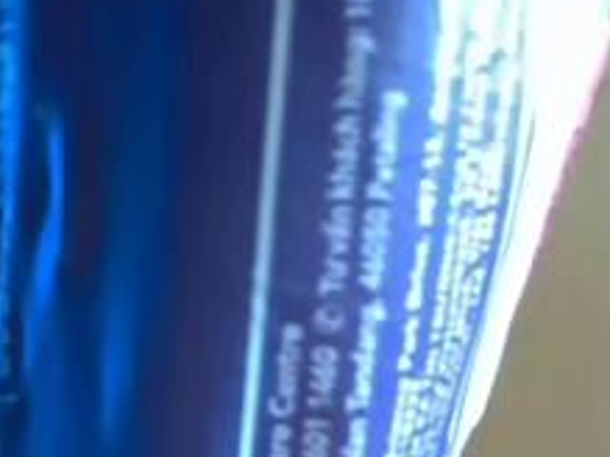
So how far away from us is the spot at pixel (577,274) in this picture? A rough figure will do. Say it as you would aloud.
Twenty-eight centimetres.
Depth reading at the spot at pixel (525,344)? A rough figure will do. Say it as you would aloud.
Twenty-nine centimetres.
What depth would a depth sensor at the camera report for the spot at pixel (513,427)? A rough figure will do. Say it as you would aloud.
Thirty centimetres.
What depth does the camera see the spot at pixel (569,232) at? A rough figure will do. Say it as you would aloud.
Twenty-eight centimetres.
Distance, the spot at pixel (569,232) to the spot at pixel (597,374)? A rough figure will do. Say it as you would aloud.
Five centimetres.
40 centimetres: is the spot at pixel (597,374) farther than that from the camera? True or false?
False.
